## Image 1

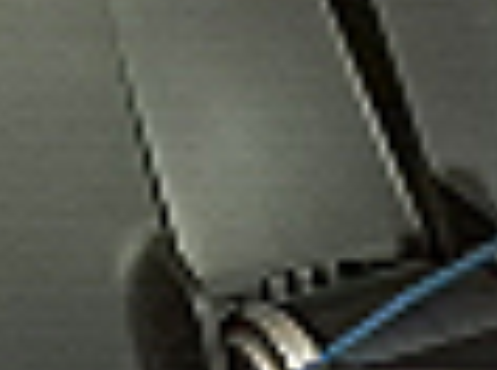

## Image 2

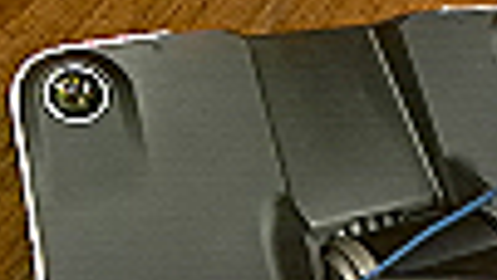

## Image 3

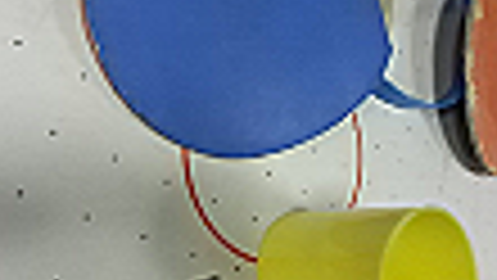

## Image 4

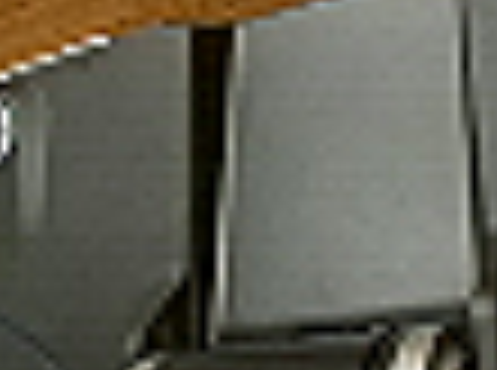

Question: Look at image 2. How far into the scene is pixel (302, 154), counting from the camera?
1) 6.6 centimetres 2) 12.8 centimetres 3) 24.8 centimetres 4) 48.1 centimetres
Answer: 4)

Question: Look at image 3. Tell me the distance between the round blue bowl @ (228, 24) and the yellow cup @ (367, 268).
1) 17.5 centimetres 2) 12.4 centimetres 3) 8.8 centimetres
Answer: 2)

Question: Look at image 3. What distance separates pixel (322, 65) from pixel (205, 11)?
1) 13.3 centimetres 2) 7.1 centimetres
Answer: 2)

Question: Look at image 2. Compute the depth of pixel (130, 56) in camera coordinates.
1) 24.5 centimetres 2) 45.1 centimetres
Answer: 2)

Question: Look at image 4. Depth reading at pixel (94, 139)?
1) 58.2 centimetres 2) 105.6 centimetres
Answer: 1)

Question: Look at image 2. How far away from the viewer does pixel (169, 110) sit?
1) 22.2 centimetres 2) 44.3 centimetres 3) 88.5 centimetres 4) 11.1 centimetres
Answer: 2)

